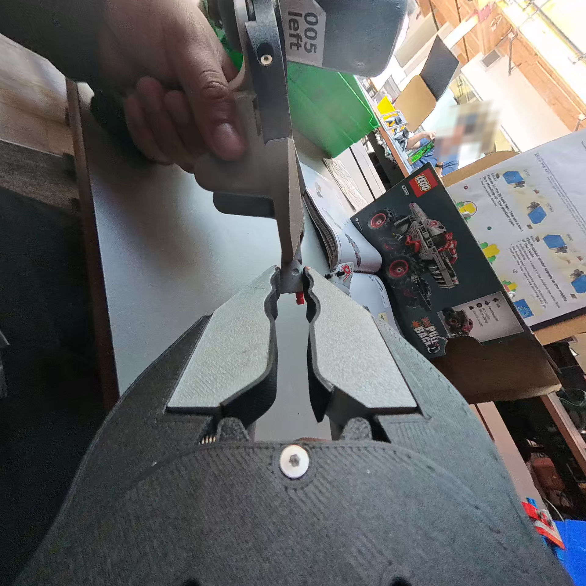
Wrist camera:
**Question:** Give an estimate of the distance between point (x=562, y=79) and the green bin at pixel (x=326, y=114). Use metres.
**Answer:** Around 6.759 metres.

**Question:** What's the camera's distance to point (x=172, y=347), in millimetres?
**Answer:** 82 millimetres from the camera.

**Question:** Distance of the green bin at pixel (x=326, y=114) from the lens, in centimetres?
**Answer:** Looks like 41.7 centimetres.

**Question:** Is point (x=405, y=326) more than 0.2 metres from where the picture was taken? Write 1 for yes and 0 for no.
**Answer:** 1

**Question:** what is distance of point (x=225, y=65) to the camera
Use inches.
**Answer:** It's about 5.9 inches away.

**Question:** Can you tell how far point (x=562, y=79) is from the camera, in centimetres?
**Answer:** Around 417.9 centimetres.

